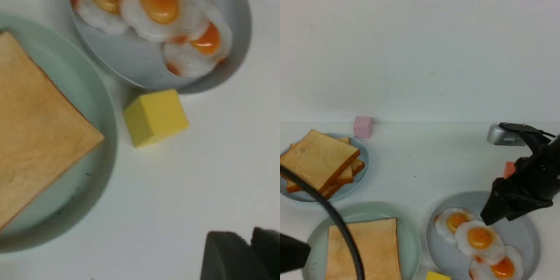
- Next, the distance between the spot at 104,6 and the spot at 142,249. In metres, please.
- ~0.212 m
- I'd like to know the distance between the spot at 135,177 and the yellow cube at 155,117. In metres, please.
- ~0.053 m
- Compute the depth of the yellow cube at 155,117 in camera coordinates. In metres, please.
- ~0.344 m
